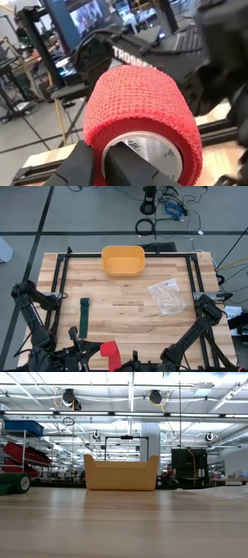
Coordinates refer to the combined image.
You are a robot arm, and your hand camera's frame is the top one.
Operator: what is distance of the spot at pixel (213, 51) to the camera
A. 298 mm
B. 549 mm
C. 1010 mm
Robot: A. 298 mm
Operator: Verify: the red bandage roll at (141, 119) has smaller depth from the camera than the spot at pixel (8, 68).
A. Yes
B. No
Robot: A. Yes
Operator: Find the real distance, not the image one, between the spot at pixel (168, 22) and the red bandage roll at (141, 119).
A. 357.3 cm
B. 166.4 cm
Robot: A. 357.3 cm
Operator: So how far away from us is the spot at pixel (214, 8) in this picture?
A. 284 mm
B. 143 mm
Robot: A. 284 mm
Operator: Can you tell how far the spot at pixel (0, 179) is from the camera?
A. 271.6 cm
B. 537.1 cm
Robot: A. 271.6 cm
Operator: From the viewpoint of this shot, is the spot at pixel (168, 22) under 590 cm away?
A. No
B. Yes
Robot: B. Yes
